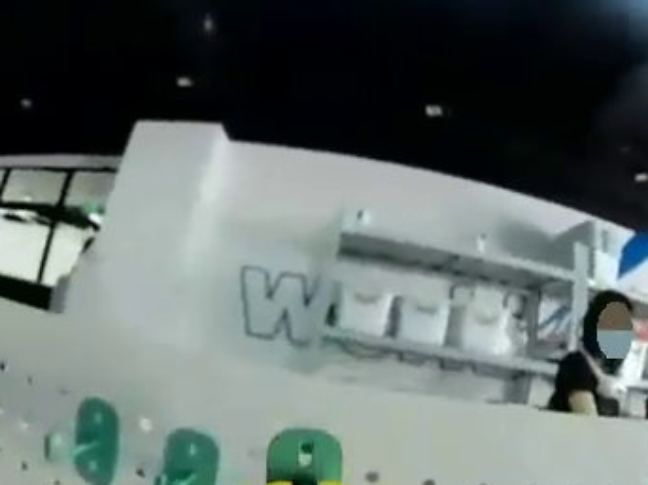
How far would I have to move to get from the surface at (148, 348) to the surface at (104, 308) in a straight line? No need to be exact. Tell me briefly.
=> Just about 263 centimeters.
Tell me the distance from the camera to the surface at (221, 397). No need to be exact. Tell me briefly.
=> That's 16 centimeters.
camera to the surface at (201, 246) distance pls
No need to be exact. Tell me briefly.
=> Estimated at 266 centimeters.
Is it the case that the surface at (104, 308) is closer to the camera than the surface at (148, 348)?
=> no
